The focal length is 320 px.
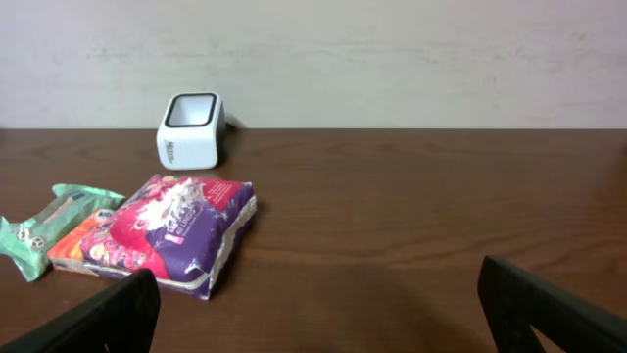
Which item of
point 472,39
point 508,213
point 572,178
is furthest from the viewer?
point 472,39

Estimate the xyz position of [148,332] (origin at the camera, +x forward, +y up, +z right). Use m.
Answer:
(0.089, -0.044, -0.046)

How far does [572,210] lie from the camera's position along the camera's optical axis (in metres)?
0.39

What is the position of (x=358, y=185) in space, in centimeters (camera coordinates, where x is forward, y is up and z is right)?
(44.0, -1.5, 6.6)

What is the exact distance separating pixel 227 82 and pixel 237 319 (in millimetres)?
424

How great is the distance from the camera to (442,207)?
1.298ft

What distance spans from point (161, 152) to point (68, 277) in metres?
0.20

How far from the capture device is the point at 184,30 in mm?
528

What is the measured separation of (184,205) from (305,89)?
33.8 centimetres

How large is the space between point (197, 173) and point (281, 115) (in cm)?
19.7

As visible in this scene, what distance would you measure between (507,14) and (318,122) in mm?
342

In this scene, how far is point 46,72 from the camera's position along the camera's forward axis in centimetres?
58.3

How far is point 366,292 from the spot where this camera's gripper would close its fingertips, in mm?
214

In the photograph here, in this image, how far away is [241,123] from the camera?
1.995 ft

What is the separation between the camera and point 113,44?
0.55 meters

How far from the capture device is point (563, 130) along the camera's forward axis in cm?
57.8

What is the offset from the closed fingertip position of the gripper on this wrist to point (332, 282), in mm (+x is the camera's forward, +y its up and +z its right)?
(206, -67, 21)

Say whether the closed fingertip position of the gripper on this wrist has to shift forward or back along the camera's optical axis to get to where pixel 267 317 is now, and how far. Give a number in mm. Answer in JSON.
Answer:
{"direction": "forward", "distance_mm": 176}

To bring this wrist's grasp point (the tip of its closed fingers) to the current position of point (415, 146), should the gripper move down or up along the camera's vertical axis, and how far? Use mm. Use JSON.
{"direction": "up", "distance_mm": 83}

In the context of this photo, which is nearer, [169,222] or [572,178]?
[169,222]

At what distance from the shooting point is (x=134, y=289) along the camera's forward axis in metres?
0.08

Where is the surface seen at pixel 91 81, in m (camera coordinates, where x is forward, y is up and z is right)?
(0.587, 0.174, -0.408)

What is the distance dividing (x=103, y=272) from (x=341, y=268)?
218 millimetres

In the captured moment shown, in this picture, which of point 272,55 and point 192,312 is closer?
point 192,312

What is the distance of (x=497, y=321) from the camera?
0.286 feet

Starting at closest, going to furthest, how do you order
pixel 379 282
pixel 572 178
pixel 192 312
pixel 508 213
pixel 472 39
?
1. pixel 192 312
2. pixel 379 282
3. pixel 508 213
4. pixel 572 178
5. pixel 472 39
